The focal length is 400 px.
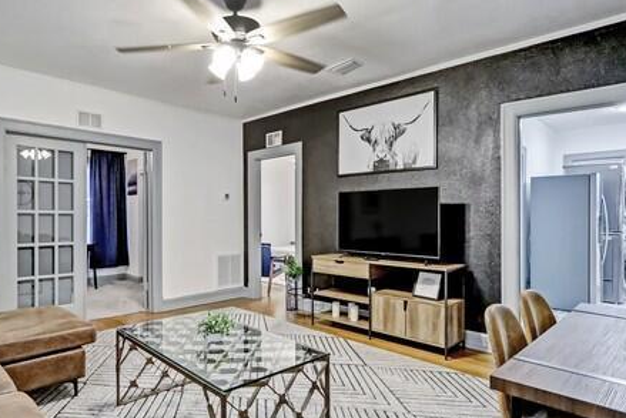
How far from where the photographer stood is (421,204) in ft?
13.0

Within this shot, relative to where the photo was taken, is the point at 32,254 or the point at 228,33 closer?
the point at 228,33

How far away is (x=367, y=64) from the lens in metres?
3.90

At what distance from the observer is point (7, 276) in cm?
364

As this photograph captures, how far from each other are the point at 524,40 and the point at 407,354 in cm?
280

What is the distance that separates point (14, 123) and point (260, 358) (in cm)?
356

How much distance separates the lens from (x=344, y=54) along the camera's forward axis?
11.9ft

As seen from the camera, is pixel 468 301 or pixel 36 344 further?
pixel 468 301

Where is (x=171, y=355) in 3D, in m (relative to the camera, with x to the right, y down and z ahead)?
(-0.76, 0.78, 2.03)

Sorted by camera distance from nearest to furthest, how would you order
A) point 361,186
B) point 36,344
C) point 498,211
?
point 36,344, point 498,211, point 361,186

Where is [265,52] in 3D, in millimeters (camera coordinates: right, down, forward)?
(-322, -1041, 2639)

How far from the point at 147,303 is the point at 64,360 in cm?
259

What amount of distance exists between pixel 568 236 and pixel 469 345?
96.0 inches

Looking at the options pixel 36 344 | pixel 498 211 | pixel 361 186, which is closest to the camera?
pixel 36 344

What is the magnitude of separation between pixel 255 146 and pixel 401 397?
404 centimetres

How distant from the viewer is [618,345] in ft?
5.35

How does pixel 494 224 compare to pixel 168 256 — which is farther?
pixel 168 256

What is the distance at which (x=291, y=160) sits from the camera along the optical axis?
912cm

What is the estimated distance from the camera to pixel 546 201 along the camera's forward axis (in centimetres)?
546

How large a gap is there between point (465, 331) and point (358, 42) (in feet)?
9.03

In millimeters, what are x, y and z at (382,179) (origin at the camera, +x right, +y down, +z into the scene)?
(740, -324, 4447)

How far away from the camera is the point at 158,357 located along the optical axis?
6.66ft

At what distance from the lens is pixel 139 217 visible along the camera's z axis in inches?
288
